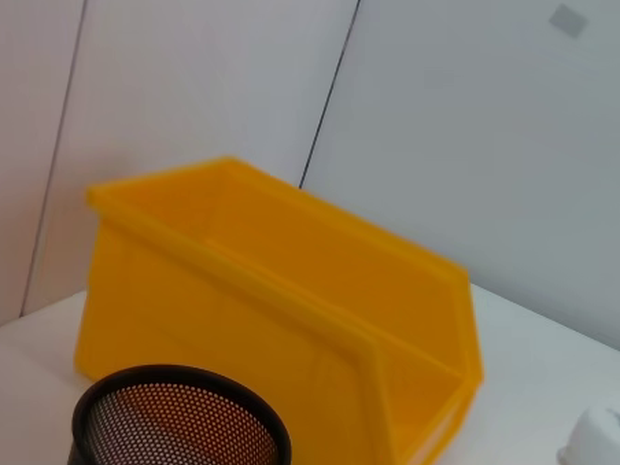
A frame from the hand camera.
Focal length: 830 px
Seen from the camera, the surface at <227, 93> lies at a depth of 26.2 inches.
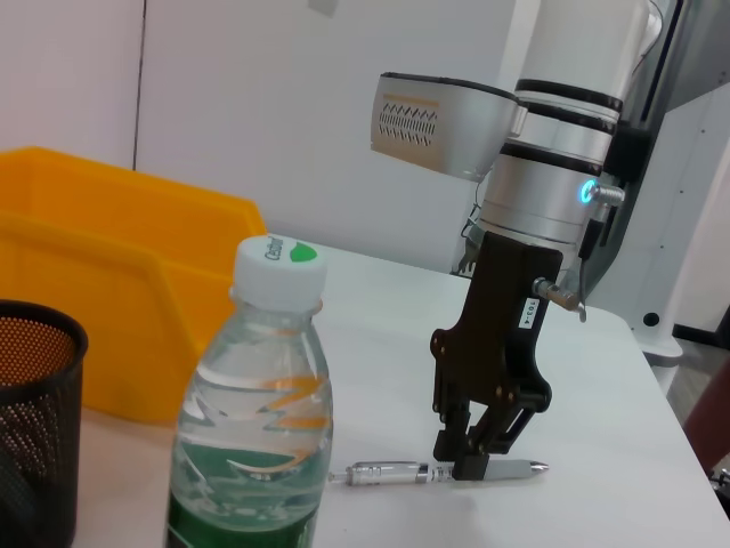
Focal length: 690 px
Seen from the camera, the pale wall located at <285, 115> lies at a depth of 32.0 inches.
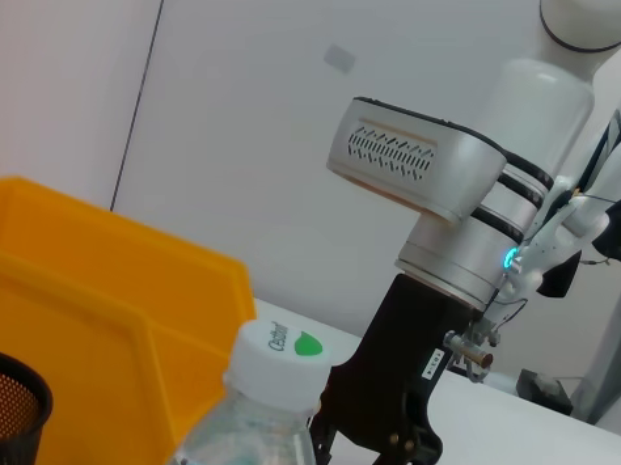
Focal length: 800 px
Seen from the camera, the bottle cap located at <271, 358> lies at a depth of 9.4 inches.
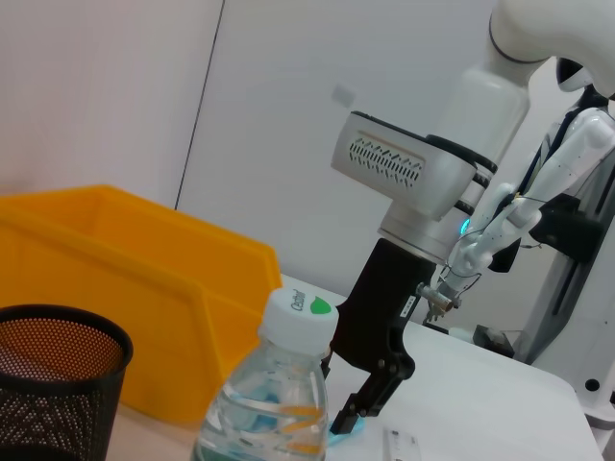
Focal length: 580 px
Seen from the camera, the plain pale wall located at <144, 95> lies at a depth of 27.7 inches.
